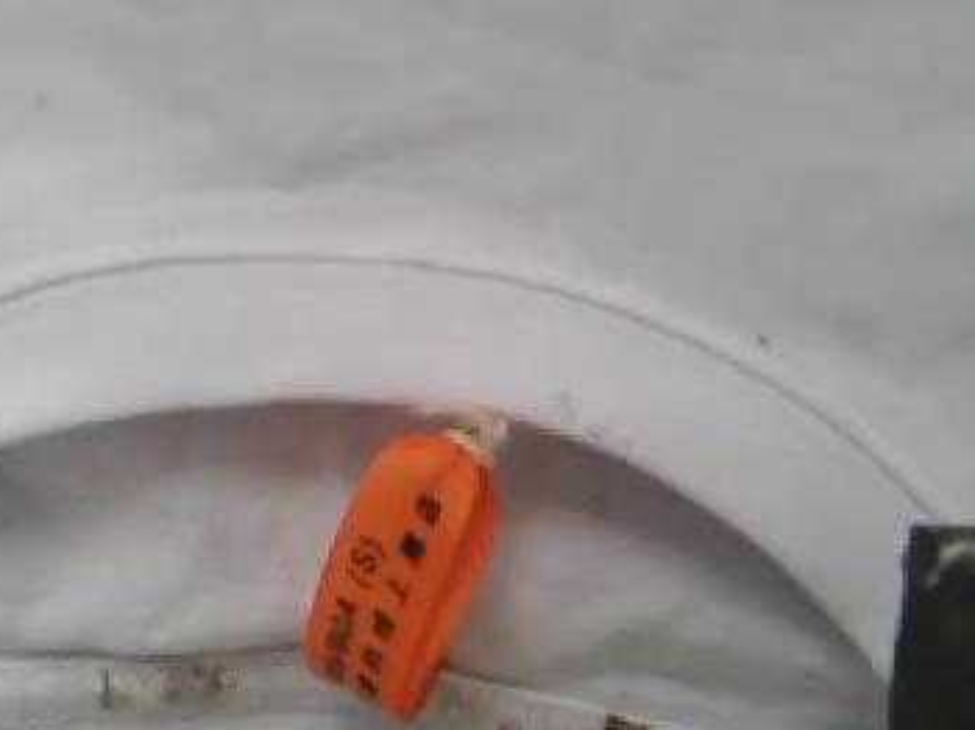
**Would shoving the ribbed collar rightward bring it closer to the middle of the picture?**
yes

**To look directly at the ribbed collar, should a person sharing the camera's viewpoint turn left or right?**
left

